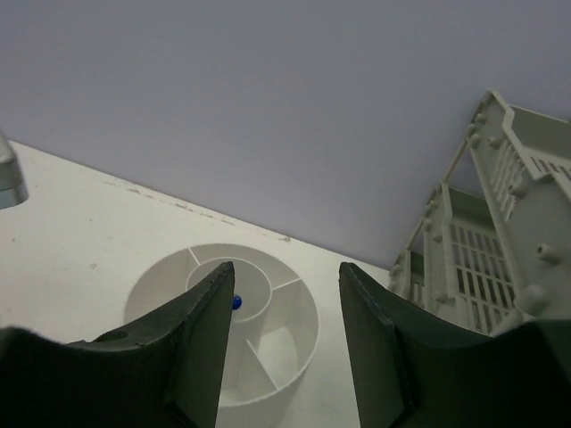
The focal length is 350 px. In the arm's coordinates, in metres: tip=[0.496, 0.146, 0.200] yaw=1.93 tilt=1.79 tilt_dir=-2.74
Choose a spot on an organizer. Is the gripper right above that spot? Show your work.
Organizer: pixel (294, 357)
Going straight down, the gripper lands at: (245, 411)
Offset right in the image ≈ 0.047 m
Offset up in the image ≈ 0.085 m
Image right, in the arm's axes = (cos(yaw), sin(yaw)) = (cos(1.93), sin(1.93)) = (-0.352, 0.936)
Image up, in the arm's axes = (-sin(yaw), cos(yaw)) = (-0.936, -0.352)
Move = offset right × image right + offset up × image up = 0.047 × (-0.352, 0.936) + 0.085 × (-0.936, -0.352) = (-0.096, 0.014) m
Goal = tip + move = (0.496, 0.146) + (-0.096, 0.014) = (0.400, 0.160) m
Length of the move = √((-0.096)² + 0.014²) = 0.097 m
Lined up (within 0.02 m)? 0.097 ≥ 0.02, so no
